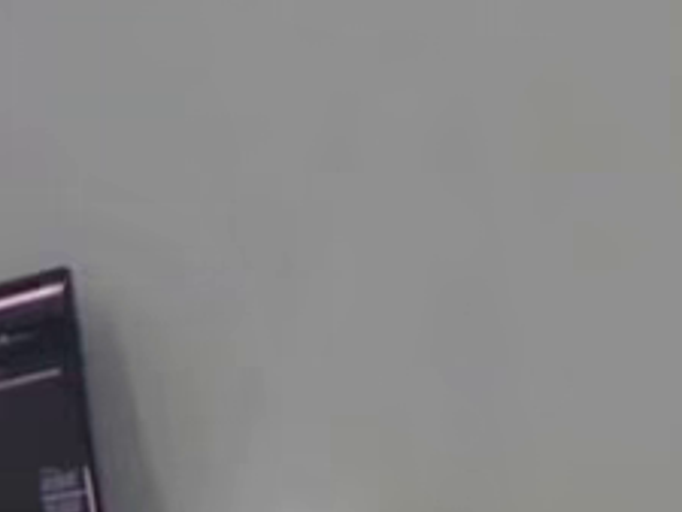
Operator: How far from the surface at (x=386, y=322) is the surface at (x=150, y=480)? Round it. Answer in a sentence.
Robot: The vector from the surface at (x=150, y=480) to the surface at (x=386, y=322) has a length of 0.23m.
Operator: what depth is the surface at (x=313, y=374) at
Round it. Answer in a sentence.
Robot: The camera sees the surface at (x=313, y=374) at a depth of 0.76m.
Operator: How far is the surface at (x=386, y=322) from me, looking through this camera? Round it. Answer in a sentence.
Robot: The estimated depth of the surface at (x=386, y=322) from the camera is 0.74m.
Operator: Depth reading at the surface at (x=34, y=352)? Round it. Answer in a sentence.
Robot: The z-distance from the camera to the surface at (x=34, y=352) is 0.79m.
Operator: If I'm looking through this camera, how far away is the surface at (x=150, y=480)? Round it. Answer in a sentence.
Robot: The surface at (x=150, y=480) lies at roughly 0.81m from the camera.
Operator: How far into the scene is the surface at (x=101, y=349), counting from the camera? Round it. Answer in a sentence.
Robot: The image puts the surface at (x=101, y=349) at a depth of 0.82m.
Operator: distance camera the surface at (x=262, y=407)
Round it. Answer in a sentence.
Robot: In this image, the depth of the surface at (x=262, y=407) is roughly 0.77m.
